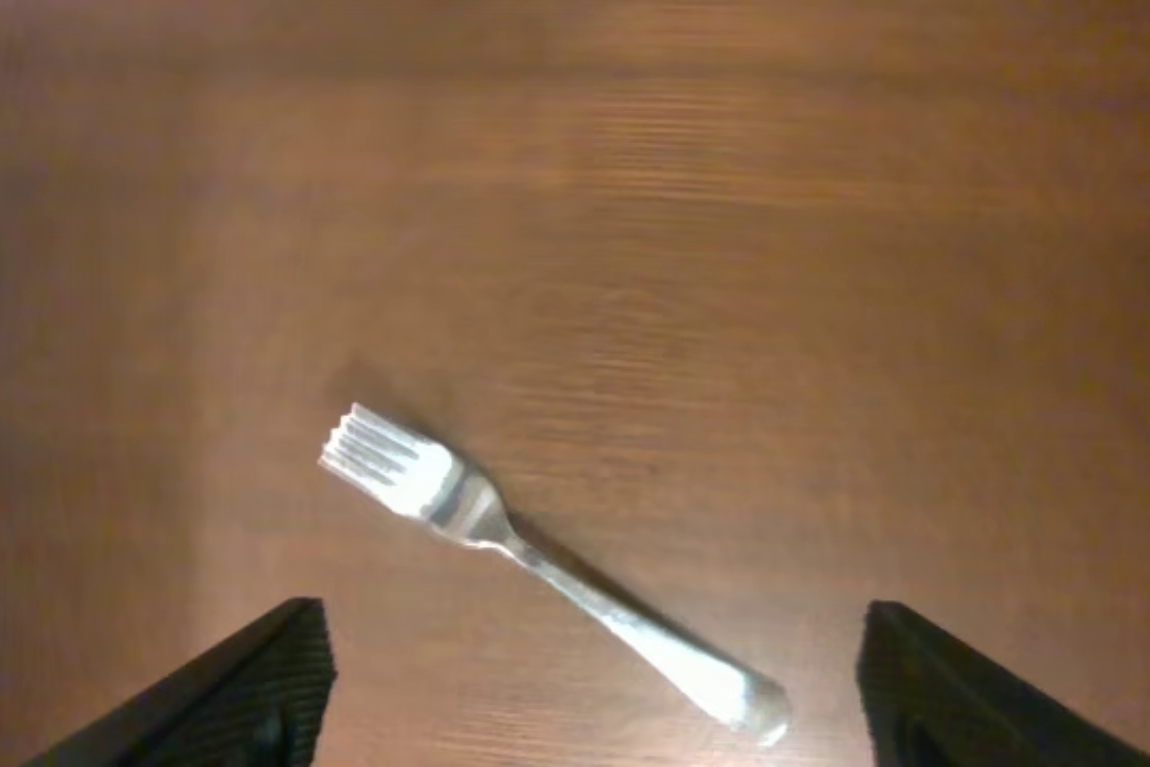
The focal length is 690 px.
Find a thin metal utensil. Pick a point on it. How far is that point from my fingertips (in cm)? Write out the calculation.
Where the fingertips would meet: at (586, 635), depth: about 9.5 cm
Thin metal utensil: at (420, 480), depth: about 25.1 cm
Ahead = object depth - fingertip depth = 25.1 - 9.5 = 15.6 cm
Right of the fingertips: about -6.1 cm
Down from the fingertips: about 0.1 cm
Total distance = sqrt(ahead^2 + right^2 + down^2) = sqrt(15.6^2 + (-6.1)^2 + 0.1^2) = 16.8 cm
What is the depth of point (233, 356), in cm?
25.1
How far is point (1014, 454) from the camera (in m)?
0.254
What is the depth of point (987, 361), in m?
0.254
